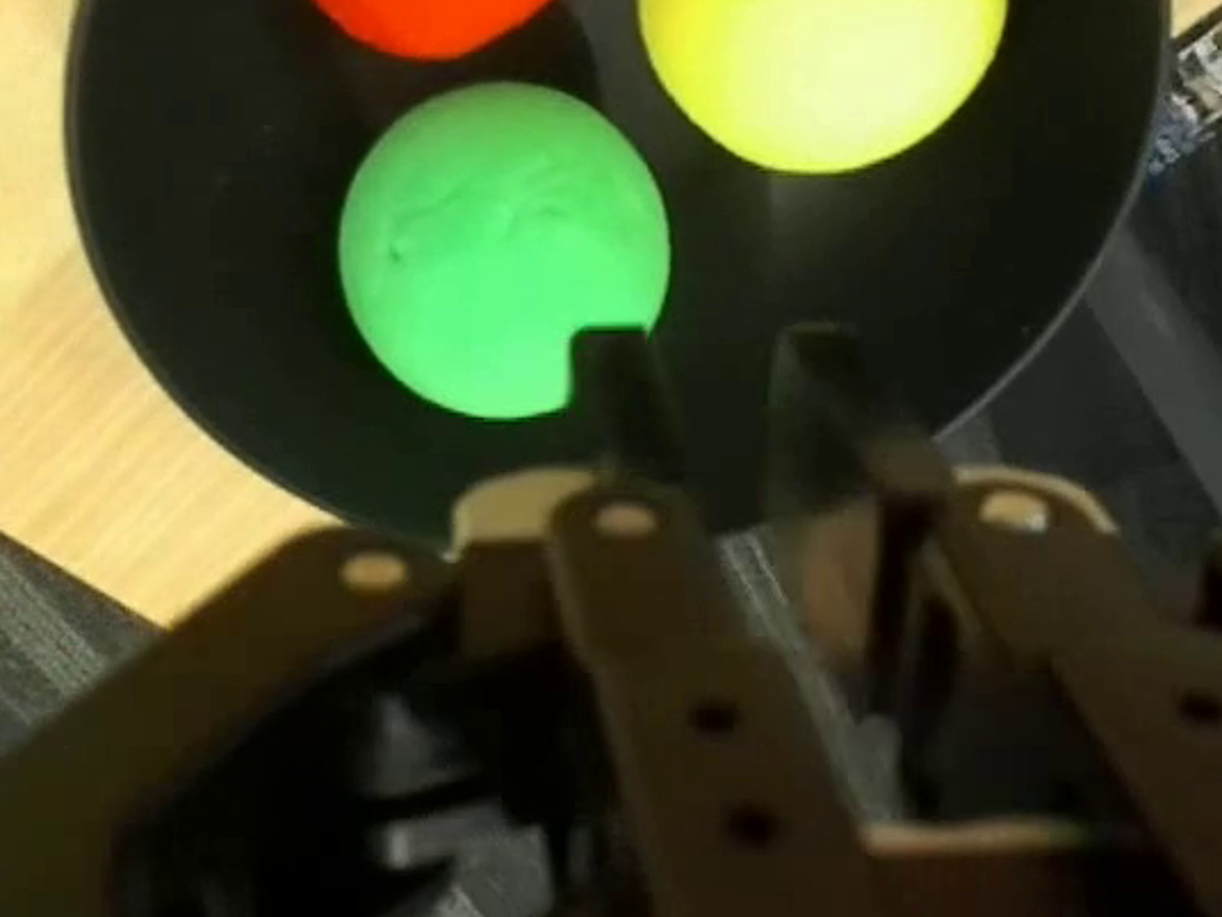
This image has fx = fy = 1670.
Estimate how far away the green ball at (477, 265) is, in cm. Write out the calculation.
Actual size ≈ 5.6 cm
Endpoints: (374, 355), (625, 137)
Size in the image = √((625 − 374)² + (355 − 137)²) = 332 px
Distance = focal length × actual size / size in the image = 1670 × 5.6 / 332 = 28.2 cm
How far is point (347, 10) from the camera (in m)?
0.261
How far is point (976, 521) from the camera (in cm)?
12.8
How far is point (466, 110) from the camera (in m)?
0.281
